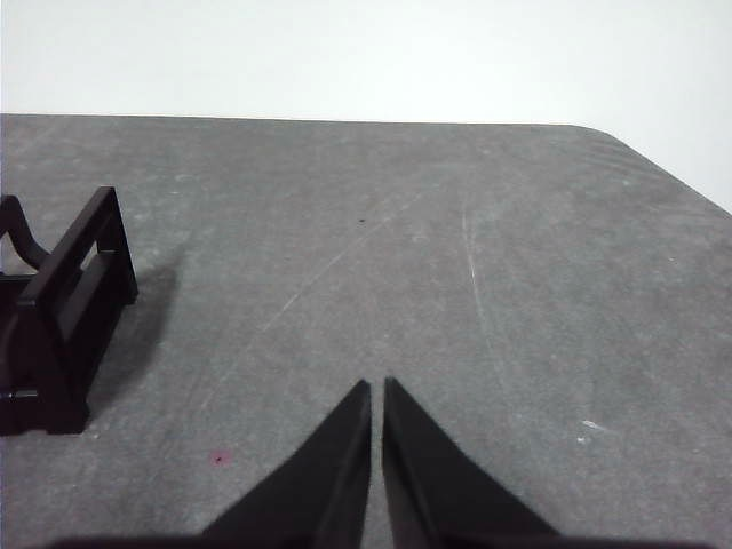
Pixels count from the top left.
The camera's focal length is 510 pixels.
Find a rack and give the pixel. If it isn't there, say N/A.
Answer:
(57, 321)
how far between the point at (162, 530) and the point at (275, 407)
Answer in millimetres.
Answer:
Just about 77 mm.
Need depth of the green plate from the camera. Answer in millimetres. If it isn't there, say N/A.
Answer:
N/A
